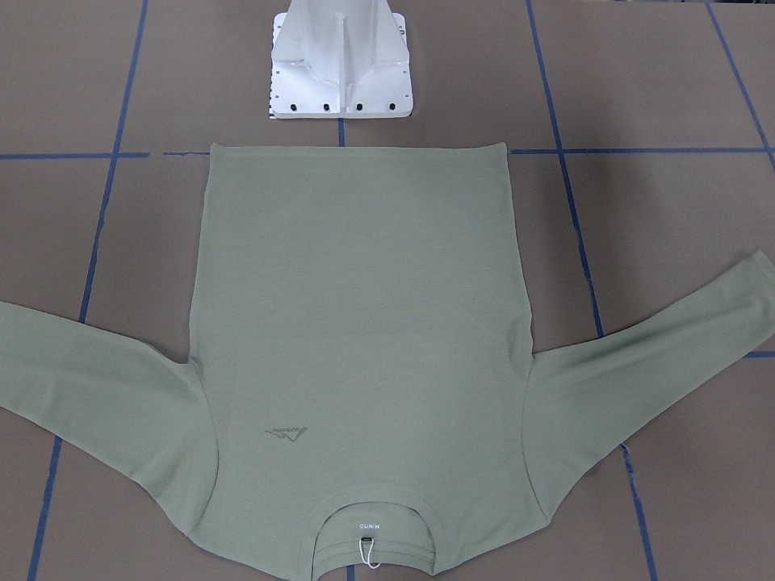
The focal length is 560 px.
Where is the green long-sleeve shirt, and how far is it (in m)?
(359, 397), 0.814 m
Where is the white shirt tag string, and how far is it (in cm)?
(371, 544), 72.6 cm
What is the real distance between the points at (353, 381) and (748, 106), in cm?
94.3
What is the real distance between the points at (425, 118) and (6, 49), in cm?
81.0
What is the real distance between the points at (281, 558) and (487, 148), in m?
0.740
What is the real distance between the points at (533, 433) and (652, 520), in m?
0.191
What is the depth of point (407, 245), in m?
0.921
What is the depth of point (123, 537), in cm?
72.6
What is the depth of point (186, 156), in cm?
97.6
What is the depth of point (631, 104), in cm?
107.6
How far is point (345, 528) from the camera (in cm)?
73.8
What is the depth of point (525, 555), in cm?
73.7
